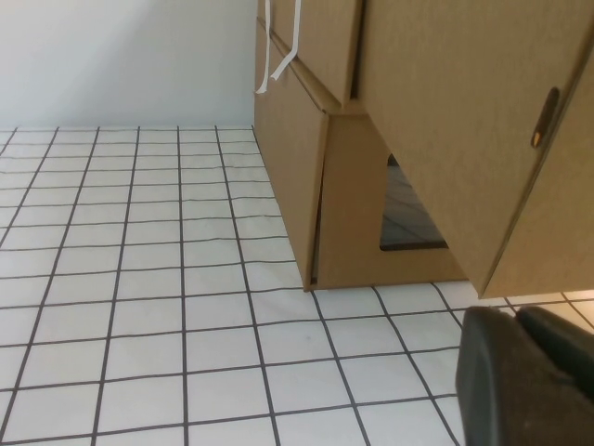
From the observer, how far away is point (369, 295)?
34.0 cm

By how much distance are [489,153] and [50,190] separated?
1.197ft

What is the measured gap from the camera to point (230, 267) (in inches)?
14.12

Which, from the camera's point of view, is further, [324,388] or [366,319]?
[366,319]

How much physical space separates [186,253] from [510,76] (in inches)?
10.19

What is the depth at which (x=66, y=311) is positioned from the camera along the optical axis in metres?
0.313

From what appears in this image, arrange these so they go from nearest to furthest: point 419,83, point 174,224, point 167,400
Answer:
point 419,83 < point 167,400 < point 174,224

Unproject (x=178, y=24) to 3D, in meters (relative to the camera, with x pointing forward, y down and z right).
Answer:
(0.521, -0.189, -0.103)

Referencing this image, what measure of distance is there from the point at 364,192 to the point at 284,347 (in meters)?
0.096

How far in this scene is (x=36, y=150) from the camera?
500mm

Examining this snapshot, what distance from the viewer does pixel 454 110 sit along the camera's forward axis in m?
0.182

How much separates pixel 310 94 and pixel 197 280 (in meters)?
0.130

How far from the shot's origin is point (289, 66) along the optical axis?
1.204 ft

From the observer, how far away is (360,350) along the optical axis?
0.977ft

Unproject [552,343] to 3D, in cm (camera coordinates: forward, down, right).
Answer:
(9.9, 2.0, 4.5)

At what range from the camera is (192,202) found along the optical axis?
0.432 meters

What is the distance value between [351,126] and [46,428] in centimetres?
20.0

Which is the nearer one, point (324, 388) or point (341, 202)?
point (324, 388)

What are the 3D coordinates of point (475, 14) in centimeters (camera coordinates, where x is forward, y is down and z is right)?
(16.7, -6.3, 5.4)

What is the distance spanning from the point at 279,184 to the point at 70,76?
0.814 ft

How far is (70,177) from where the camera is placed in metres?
0.459

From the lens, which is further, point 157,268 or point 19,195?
point 19,195

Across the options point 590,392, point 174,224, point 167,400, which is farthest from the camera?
point 174,224
